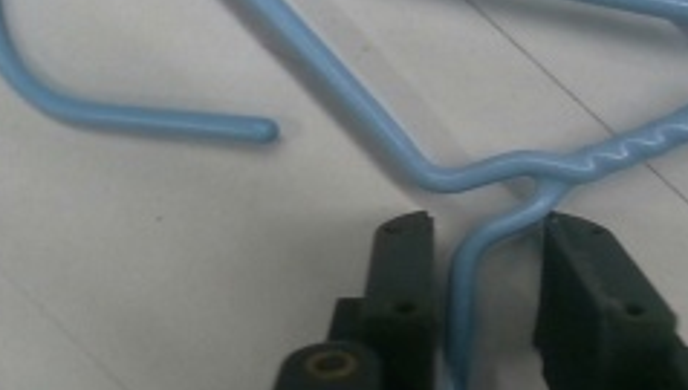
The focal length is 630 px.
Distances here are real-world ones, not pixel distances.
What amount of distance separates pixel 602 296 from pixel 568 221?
0.024 meters

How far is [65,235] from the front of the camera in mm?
120

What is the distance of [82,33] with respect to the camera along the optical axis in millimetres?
121

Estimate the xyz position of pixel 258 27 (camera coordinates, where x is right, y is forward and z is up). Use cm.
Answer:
(-1.5, 11.6, 3.0)

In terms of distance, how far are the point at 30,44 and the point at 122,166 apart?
27 millimetres

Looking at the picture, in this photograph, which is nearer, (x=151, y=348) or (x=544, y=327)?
(x=544, y=327)

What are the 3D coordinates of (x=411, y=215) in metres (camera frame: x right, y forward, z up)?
(0.012, 0.109, -0.004)

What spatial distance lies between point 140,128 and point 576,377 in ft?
0.279

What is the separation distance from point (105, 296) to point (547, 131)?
84mm

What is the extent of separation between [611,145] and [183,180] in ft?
0.246

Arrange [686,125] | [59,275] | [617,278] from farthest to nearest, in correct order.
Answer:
[59,275]
[686,125]
[617,278]

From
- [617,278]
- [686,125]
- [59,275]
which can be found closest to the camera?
[617,278]

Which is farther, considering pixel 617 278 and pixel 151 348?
pixel 151 348

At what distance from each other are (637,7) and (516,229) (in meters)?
0.043

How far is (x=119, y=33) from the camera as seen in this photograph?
12.0 centimetres

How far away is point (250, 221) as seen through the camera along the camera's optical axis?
115 mm

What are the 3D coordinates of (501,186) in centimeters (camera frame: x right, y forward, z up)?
(2.8, 10.9, 0.2)

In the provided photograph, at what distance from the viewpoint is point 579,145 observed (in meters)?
0.107

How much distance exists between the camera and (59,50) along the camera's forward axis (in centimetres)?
12.2

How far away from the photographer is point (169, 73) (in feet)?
0.388

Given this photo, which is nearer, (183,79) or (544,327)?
(544,327)

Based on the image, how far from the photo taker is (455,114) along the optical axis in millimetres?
110

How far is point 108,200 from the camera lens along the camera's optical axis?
0.391 ft
